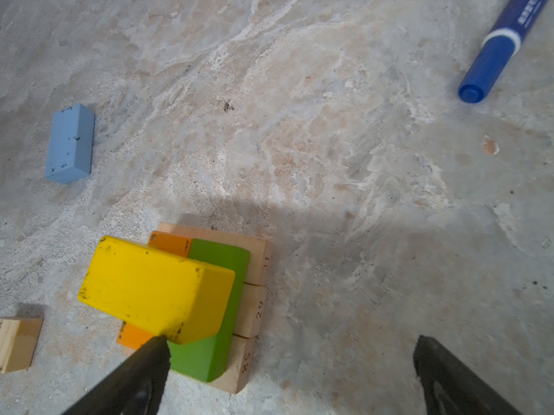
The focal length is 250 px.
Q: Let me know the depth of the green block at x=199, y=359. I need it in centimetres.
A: 11.9 centimetres, roughly.
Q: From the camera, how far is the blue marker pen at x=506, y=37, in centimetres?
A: About 14.1 centimetres from the camera.
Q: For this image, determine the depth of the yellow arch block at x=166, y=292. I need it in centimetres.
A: Estimated at 10.1 centimetres.
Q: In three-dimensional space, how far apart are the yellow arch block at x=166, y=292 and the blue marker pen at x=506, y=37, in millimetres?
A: 212 millimetres
